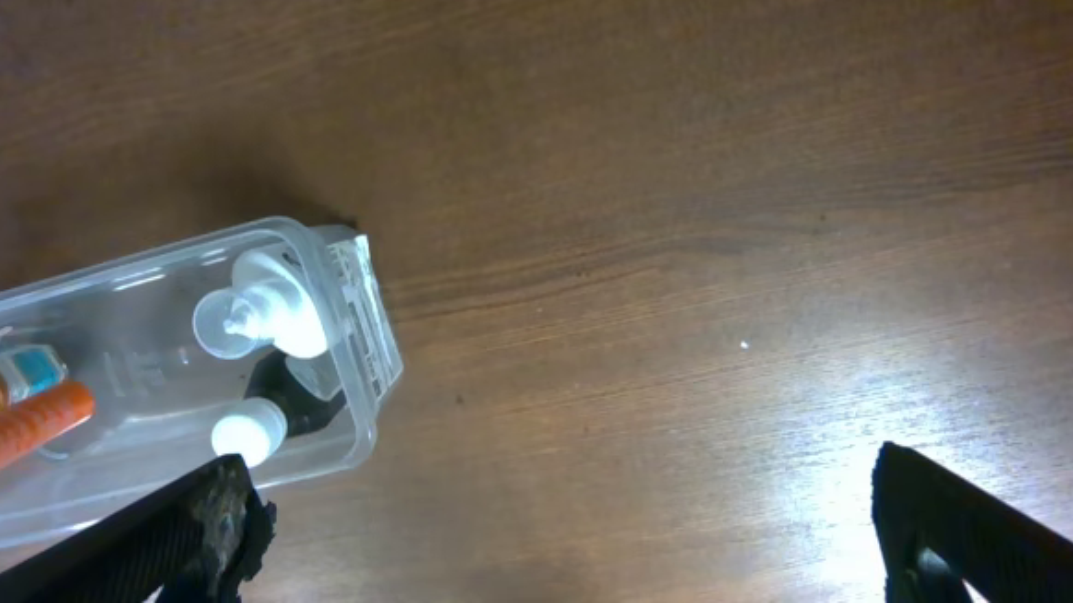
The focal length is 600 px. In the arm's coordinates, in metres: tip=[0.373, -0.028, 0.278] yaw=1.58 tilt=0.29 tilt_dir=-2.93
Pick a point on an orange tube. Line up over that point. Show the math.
Orange tube: at (23, 426)
Going straight down, the gripper lands at: (571, 258)
Offset right in the picture ≈ -0.305 m
Offset up in the picture ≈ -0.088 m
Picture right, in the arm's axes = (cos(yaw), sin(yaw)) = (cos(1.58), sin(1.58)) = (-0.009, 1.000)
Picture up, in the arm's axes = (-sin(yaw), cos(yaw)) = (-1.000, -0.009)
Move = offset right × picture right + offset up × picture up = -0.305 × (-0.009, 1.000) + (-0.088) × (-1.000, -0.009) = (0.091, -0.304) m
Target = tip + move = (0.373, -0.028) + (0.091, -0.304) = (0.464, -0.332) m
Length of the move = √(0.091² + (-0.304)²) = 0.317 m
Lined up before moving (within 0.02 m)? 0.317 ≥ 0.02, so no
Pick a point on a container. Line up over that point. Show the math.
Container: at (109, 314)
Going straight down, the gripper lands at: (571, 258)
Offset right in the picture ≈ -0.317 m
Offset up in the picture ≈ -0.043 m
Picture right, in the arm's axes = (cos(yaw), sin(yaw)) = (cos(1.58), sin(1.58)) = (-0.009, 1.000)
Picture up, in the arm's axes = (-sin(yaw), cos(yaw)) = (-1.000, -0.009)
Move = offset right × picture right + offset up × picture up = -0.317 × (-0.009, 1.000) + (-0.043) × (-1.000, -0.009) = (0.046, -0.317) m
Target = tip + move = (0.373, -0.028) + (0.046, -0.317) = (0.419, -0.345) m
Length of the move = √(0.046² + (-0.317)²) = 0.320 m
Lined up before moving (within 0.02 m)? 0.320 ≥ 0.02, so no
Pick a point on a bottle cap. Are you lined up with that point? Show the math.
Bottle cap: at (247, 434)
Going straight down, the gripper lands at: (571, 258)
Offset right in the picture ≈ -0.154 m
Offset up in the picture ≈ -0.074 m
Picture right, in the arm's axes = (cos(yaw), sin(yaw)) = (cos(1.58), sin(1.58)) = (-0.009, 1.000)
Picture up, in the arm's axes = (-sin(yaw), cos(yaw)) = (-1.000, -0.009)
Move = offset right × picture right + offset up × picture up = -0.154 × (-0.009, 1.000) + (-0.074) × (-1.000, -0.009) = (0.075, -0.153) m
Target = tip + move = (0.373, -0.028) + (0.075, -0.153) = (0.448, -0.181) m
Length of the move = √(0.075² + (-0.153)²) = 0.170 m
Lined up (within 0.02 m)? 0.170 ≥ 0.02, so no
